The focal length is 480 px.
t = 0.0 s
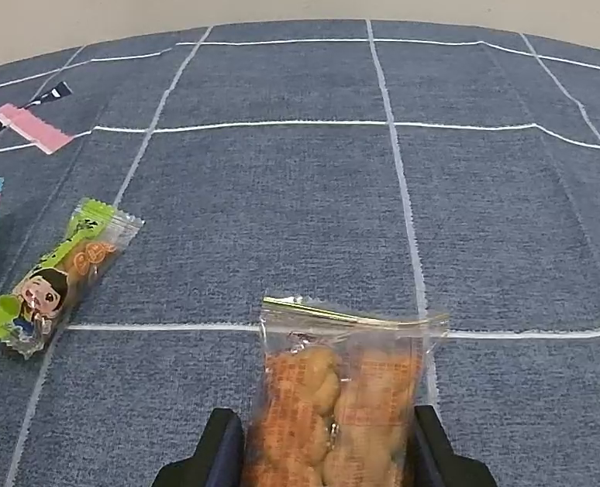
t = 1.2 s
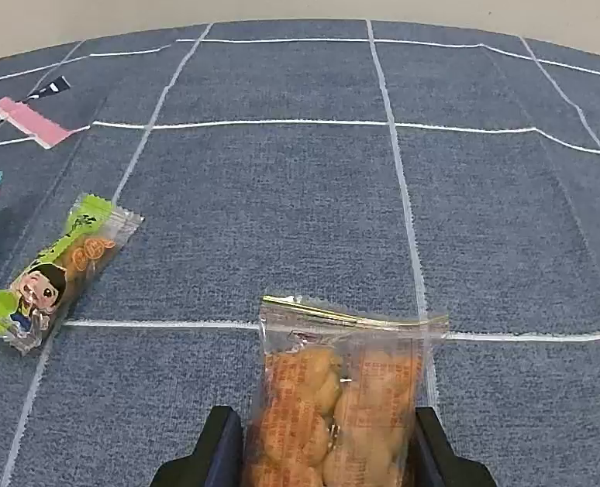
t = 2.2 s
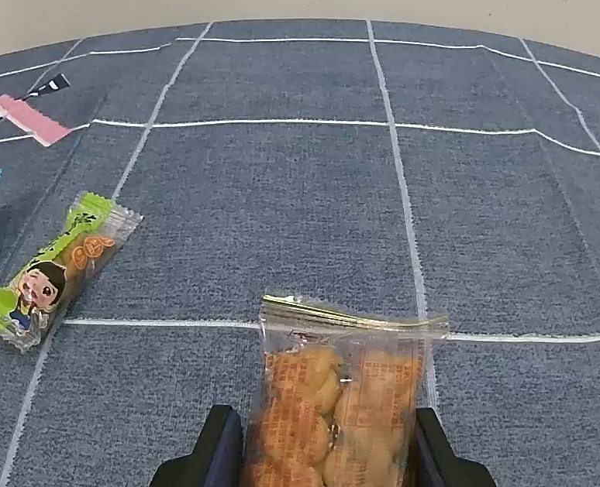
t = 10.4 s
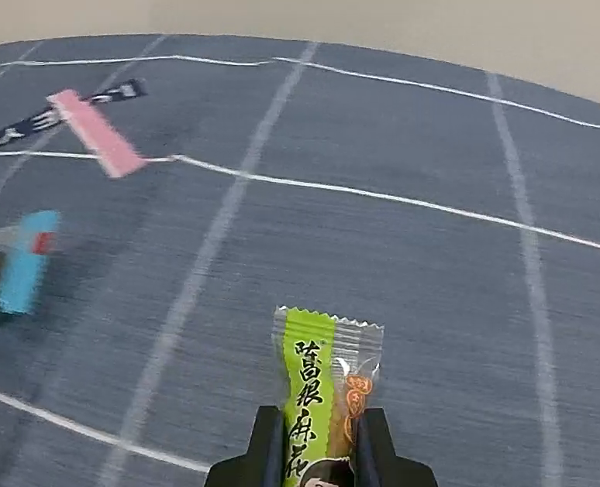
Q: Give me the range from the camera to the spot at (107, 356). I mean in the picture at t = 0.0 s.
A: 14.3 cm.
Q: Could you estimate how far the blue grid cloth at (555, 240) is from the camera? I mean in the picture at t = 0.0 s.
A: 17.0 cm.
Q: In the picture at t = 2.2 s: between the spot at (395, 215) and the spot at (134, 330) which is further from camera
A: The spot at (395, 215).
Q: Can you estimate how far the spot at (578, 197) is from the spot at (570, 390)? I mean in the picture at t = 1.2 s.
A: 10.5 cm.
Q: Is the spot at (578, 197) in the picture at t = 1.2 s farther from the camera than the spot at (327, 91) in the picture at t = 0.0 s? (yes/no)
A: No.
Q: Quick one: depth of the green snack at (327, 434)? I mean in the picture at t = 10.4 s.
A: 10.7 cm.
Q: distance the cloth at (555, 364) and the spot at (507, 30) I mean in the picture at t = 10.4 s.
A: 24.7 cm.
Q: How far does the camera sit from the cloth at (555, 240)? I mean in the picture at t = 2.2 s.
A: 17.4 cm.
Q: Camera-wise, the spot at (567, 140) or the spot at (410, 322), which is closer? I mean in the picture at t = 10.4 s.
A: The spot at (410, 322).
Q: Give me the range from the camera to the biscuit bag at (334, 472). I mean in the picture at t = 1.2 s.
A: 9.5 cm.
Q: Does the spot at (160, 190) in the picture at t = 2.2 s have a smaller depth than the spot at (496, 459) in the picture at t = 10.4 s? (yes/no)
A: No.
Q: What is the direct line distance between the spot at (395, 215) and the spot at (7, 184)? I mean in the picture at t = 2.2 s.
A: 19.0 cm.
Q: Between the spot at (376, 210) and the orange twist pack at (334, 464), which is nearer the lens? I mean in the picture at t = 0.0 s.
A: The orange twist pack at (334, 464).
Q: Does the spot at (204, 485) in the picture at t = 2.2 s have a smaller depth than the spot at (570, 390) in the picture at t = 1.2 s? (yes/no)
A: Yes.
